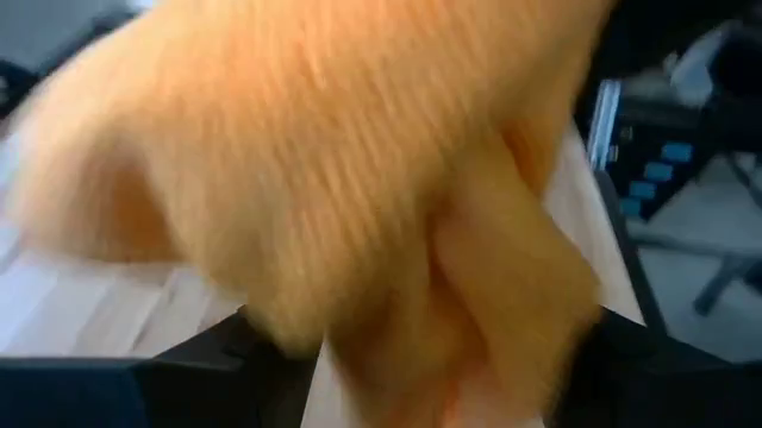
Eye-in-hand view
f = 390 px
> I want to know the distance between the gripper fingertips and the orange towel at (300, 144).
About 6.1 centimeters.
